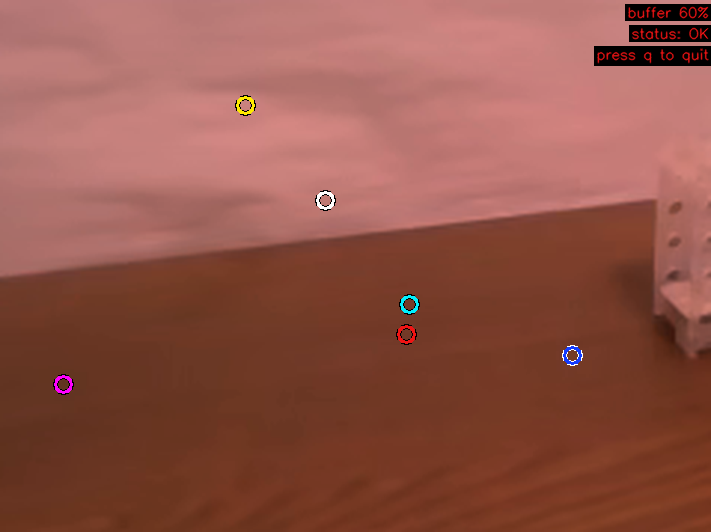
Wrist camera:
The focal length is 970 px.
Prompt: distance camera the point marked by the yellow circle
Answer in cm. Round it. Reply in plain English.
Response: The point marked by the yellow circle lies at roughly 61 centimetres from the camera.

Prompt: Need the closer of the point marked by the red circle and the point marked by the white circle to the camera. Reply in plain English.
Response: When the point marked by the red circle and the point marked by the white circle are compared by distance to the camera, the closer is the point marked by the red circle.

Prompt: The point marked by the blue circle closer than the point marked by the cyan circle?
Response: yep

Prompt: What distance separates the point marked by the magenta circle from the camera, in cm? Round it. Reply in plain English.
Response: Looking through the camera, the point marked by the magenta circle is about 52 centimetres away.

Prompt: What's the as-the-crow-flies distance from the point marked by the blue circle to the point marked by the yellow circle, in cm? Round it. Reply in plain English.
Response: The real-world distance between the point marked by the blue circle and the point marked by the yellow circle is approximately 26 centimetres.

